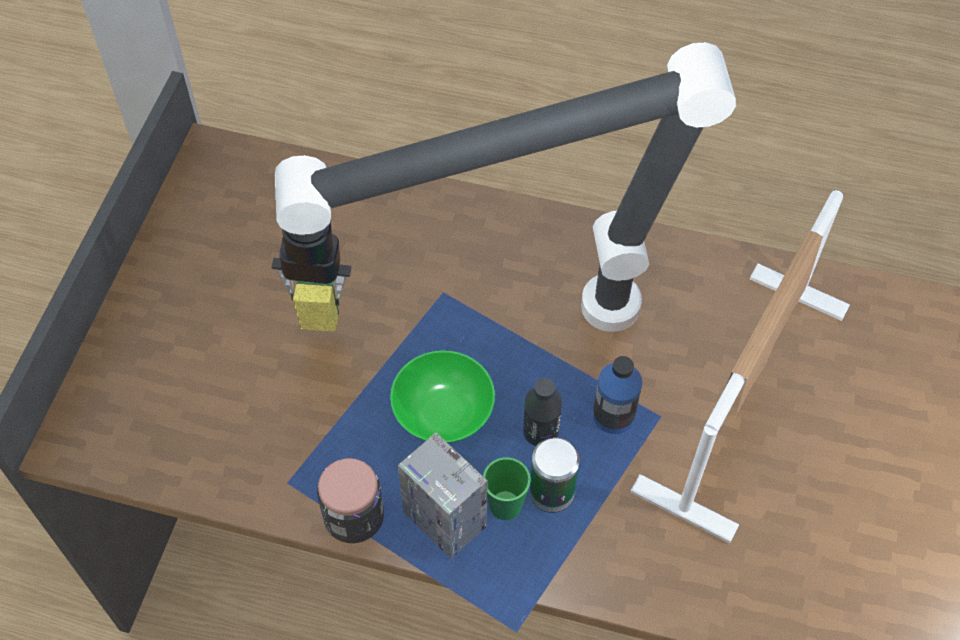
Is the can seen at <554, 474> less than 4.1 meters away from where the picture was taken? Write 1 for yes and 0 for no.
1
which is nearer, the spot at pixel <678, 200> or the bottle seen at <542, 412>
bottle seen at <542, 412>
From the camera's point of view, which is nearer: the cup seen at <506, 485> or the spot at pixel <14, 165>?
cup seen at <506, 485>
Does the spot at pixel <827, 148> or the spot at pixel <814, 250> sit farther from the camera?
spot at pixel <827, 148>
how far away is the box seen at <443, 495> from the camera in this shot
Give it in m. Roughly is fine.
1.7
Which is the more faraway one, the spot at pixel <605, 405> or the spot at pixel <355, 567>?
spot at pixel <355, 567>
